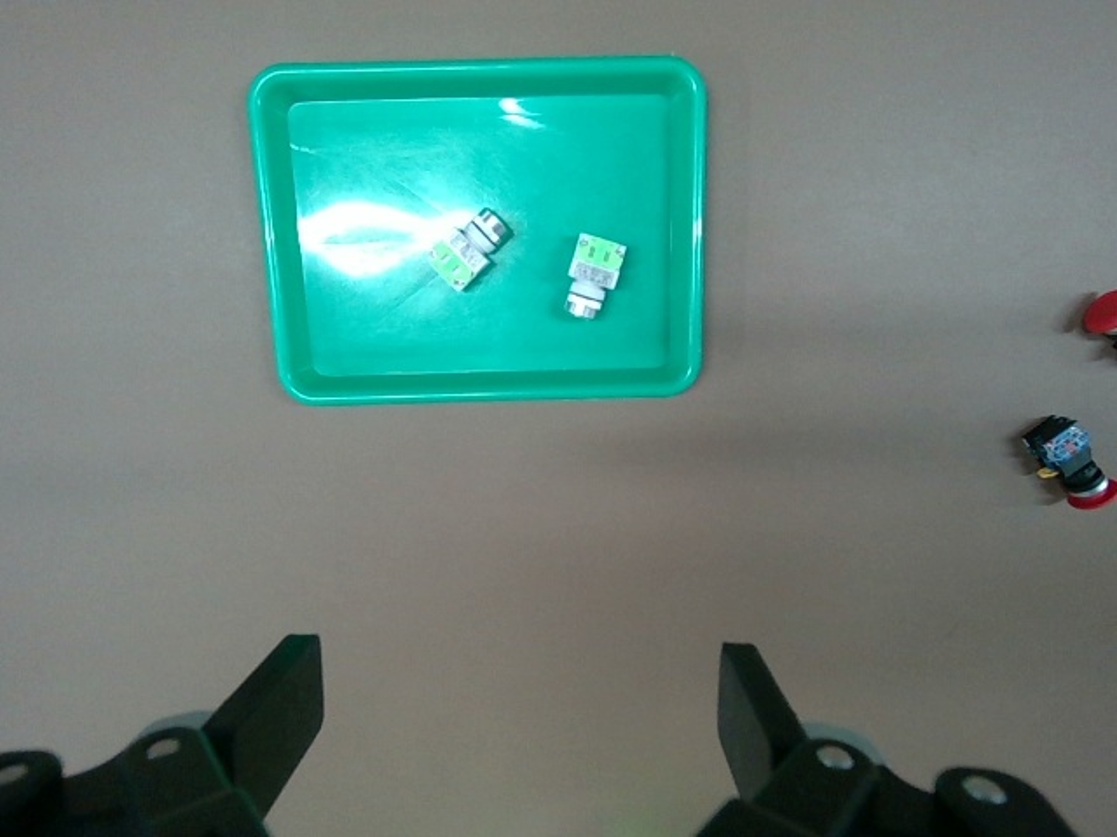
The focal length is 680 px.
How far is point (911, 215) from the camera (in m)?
0.543
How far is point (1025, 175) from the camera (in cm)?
53.8
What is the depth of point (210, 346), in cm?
55.2
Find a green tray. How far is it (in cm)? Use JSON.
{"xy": [377, 156], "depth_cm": 52.3}
